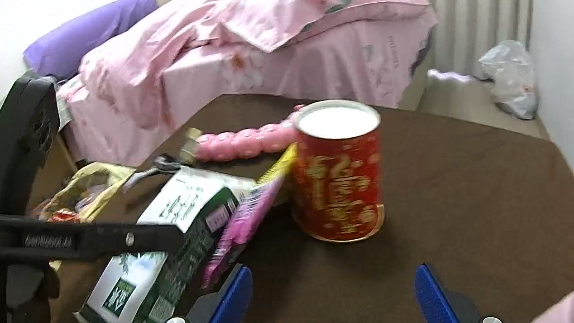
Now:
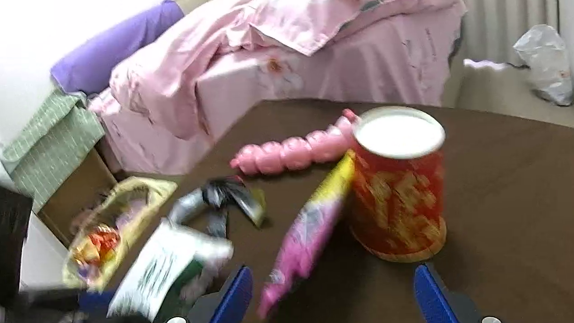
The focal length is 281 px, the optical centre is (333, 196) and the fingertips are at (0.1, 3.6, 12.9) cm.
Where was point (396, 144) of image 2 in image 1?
[333, 130]
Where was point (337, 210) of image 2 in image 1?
[277, 192]
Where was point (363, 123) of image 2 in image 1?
[306, 112]
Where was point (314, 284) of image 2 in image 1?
[254, 263]
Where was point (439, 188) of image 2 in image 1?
[375, 174]
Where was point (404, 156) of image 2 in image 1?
[340, 140]
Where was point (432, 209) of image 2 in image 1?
[367, 193]
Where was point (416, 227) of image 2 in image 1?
[351, 211]
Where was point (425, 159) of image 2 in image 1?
[360, 143]
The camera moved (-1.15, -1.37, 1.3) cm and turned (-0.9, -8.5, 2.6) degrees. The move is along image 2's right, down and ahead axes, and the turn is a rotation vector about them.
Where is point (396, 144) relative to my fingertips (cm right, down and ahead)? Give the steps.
Same point in image 1: (333, 130)
Lens distortion: too large to triangulate
Depth by eye ≈ 14.2 cm
Right of the camera = (x - centre x) * depth / focal length = (396 - 333) * 14.2 / 281 = 3.2 cm
Down from the camera = (y - centre y) * depth / focal length = (144 - 196) * 14.2 / 281 = -2.6 cm
From the fingertips = (right, down, depth) - fingertips = (3.2, -2.6, 14.2) - (0.1, 3.6, 12.9) = (3.1, -6.2, 1.3) cm
Is that point where the fingertips would close? no
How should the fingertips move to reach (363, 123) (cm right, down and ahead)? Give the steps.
Same point in image 1: (306, 112)
Lens distortion: too large to triangulate
Depth by eye ≈ 15.9 cm
Right of the camera = (x - centre x) * depth / focal length = (363 - 333) * 15.9 / 281 = 1.7 cm
Down from the camera = (y - centre y) * depth / focal length = (123 - 196) * 15.9 / 281 = -4.1 cm
From the fingertips = (right, down, depth) - fingertips = (1.7, -4.1, 15.9) - (0.1, 3.6, 12.9) = (1.6, -7.7, 3.0) cm
Is that point where the fingertips would close? no
